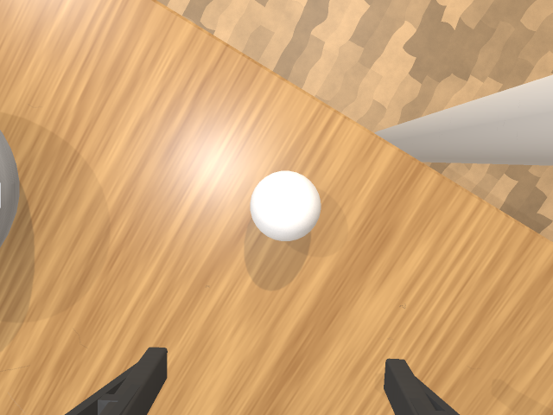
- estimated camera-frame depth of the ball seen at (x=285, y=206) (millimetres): 221
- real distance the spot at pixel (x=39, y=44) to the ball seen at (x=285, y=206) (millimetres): 193
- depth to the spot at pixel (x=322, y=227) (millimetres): 265
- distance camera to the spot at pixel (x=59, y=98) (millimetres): 261
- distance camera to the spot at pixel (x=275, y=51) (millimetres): 1157
